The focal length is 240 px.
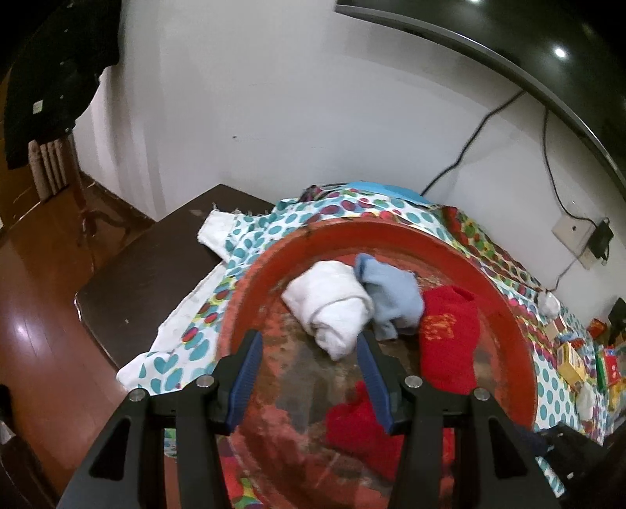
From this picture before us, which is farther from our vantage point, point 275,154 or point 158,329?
point 275,154

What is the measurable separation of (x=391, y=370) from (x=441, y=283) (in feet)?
0.79

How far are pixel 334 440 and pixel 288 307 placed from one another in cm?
12.1

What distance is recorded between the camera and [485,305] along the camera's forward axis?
0.816 ft

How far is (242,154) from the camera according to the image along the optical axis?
53.1cm

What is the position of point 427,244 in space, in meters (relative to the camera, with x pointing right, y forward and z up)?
(0.151, 0.279, 0.032)

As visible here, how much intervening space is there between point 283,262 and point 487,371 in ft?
0.84

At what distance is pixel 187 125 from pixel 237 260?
494 mm

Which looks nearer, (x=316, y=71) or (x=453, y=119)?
(x=453, y=119)

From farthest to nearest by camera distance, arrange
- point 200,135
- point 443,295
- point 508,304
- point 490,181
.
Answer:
point 200,135 → point 490,181 → point 508,304 → point 443,295

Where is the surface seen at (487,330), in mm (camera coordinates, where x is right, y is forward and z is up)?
(229, 237, -77)

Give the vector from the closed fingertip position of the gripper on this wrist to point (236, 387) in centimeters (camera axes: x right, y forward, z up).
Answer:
(-2.5, -5.7, -0.6)

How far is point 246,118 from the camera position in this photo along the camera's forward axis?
0.46 meters

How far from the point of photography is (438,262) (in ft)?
0.93

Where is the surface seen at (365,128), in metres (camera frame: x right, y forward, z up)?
(0.104, 0.375, 0.259)

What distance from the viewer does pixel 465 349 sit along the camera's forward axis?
16.5 cm

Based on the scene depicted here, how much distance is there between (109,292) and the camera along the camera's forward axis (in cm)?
32.2

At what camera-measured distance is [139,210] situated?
3.280 ft

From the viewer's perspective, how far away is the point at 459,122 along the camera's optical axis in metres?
0.29

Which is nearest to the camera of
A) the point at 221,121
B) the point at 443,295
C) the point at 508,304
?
the point at 443,295

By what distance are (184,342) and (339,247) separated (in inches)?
7.72

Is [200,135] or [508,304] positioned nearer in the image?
[508,304]

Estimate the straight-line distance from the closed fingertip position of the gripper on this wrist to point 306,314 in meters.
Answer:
0.05

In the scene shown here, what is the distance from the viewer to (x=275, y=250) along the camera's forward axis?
20.5 centimetres

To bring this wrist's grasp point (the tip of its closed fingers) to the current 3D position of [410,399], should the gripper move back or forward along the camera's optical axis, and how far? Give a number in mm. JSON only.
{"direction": "back", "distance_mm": 63}

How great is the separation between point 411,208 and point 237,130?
43.9cm

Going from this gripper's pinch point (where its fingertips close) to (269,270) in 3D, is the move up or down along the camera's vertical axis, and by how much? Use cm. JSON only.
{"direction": "up", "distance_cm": 3.4}
